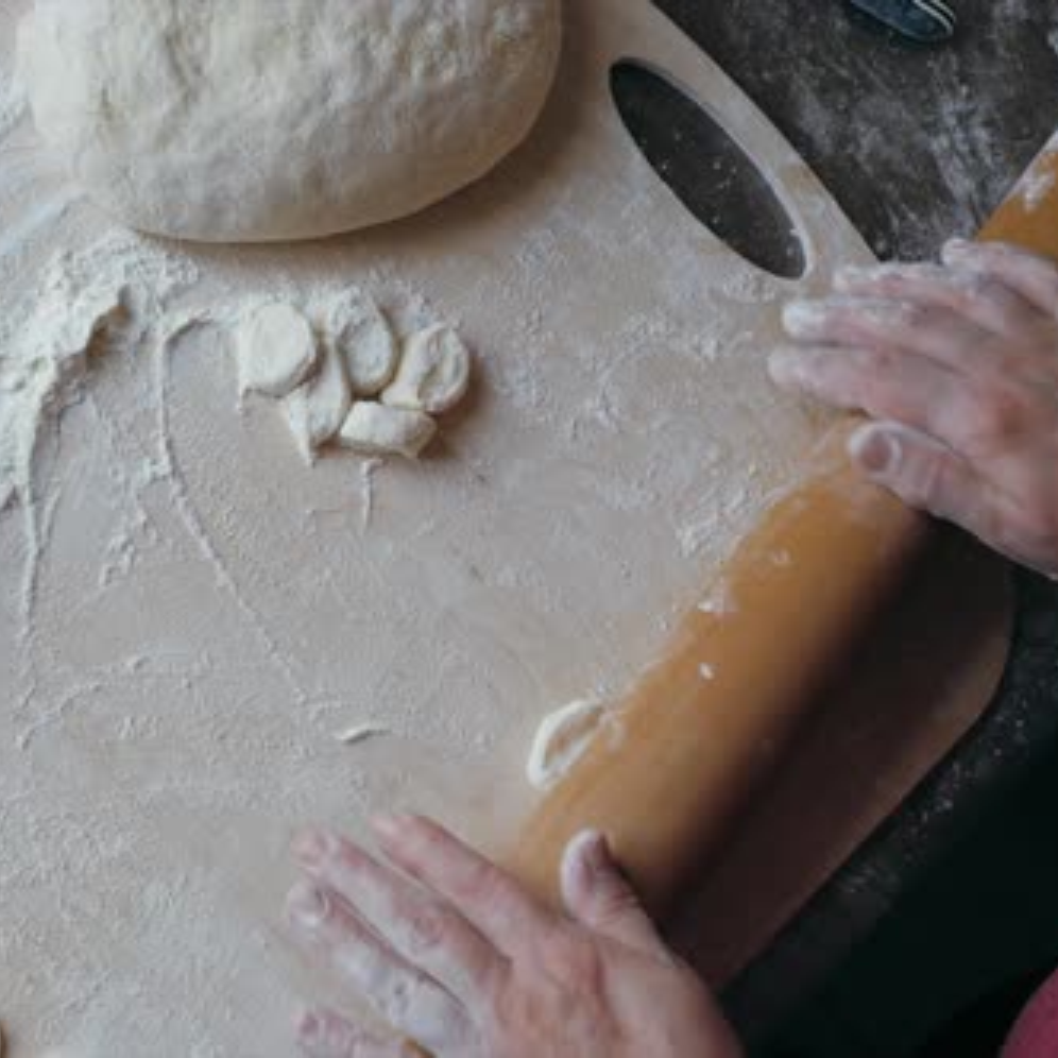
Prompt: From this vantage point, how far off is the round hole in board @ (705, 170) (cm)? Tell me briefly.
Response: The camera sees the round hole in board @ (705, 170) at a depth of 81.9 cm.

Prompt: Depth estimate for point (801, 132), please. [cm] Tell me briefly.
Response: The distance between the lens and point (801, 132) is 83.2 cm.

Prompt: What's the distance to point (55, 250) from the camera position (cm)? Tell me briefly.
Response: From the viewpoint of this photo, point (55, 250) is 74.2 cm away.

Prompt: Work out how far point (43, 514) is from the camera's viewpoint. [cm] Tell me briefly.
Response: In camera coordinates, point (43, 514) has a depth of 73.2 cm.

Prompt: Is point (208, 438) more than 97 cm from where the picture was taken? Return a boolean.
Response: false

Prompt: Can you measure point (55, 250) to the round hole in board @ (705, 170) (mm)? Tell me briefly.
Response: Going straight from point (55, 250) to the round hole in board @ (705, 170) covers 257 mm.

